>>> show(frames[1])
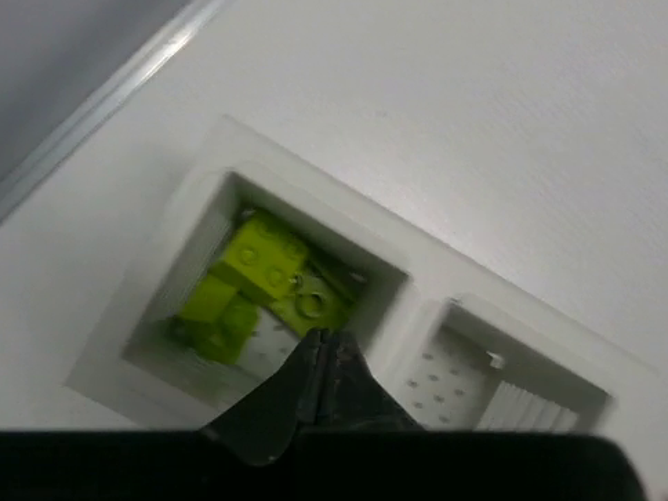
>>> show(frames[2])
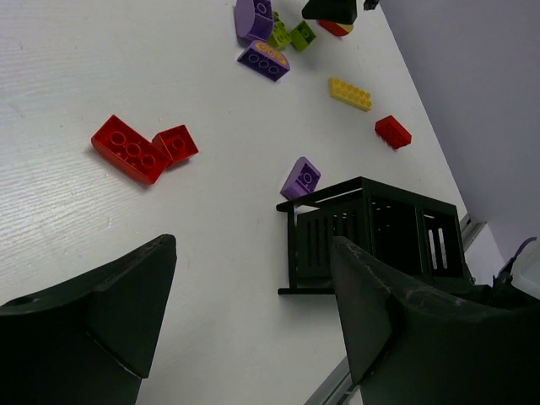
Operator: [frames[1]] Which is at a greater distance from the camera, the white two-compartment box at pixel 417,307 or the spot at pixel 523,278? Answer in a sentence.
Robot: Of the white two-compartment box at pixel 417,307 and the spot at pixel 523,278, the one farther from the camera is the spot at pixel 523,278.
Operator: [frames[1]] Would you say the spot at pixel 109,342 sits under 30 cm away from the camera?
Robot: Yes.
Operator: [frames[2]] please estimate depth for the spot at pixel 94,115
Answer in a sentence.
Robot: The spot at pixel 94,115 appears at a camera distance of 30.5 cm.
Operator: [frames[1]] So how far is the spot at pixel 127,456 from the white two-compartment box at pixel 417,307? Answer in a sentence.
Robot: From the spot at pixel 127,456 to the white two-compartment box at pixel 417,307 it is 16.2 cm.
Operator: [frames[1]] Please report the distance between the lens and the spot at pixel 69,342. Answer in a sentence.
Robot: The camera sees the spot at pixel 69,342 at a depth of 30.7 cm.
